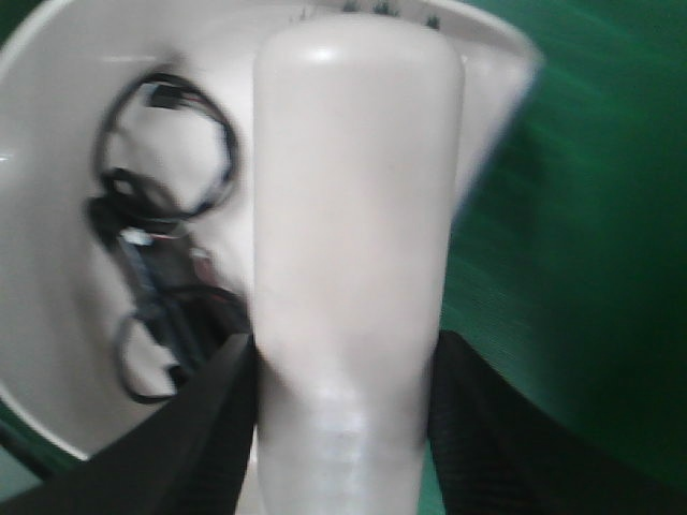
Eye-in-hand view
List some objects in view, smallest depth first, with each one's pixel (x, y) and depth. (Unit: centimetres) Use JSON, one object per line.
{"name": "black cable", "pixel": [172, 90], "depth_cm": 22.9}
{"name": "black cable", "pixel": [179, 340], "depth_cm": 23.5}
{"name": "white bowl", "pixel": [62, 298], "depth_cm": 24.8}

